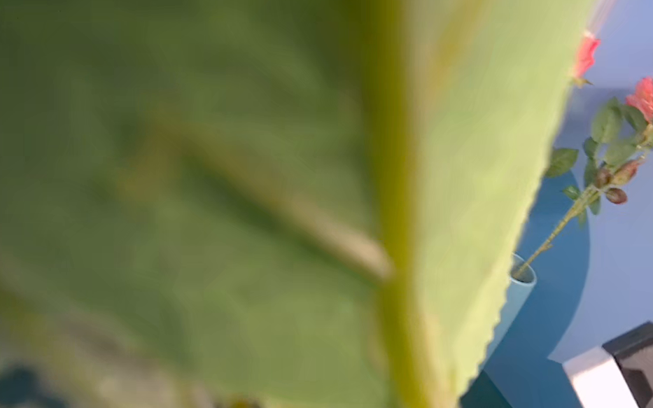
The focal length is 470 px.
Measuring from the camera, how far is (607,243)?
0.62m

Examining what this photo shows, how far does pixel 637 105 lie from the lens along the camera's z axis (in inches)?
20.99

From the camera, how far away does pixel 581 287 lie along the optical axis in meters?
0.65

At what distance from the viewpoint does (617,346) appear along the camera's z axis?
17.9 centimetres

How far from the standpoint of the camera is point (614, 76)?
634 millimetres

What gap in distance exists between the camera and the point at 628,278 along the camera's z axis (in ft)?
1.94

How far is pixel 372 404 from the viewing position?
0.07 meters

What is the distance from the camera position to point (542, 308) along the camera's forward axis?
692 millimetres
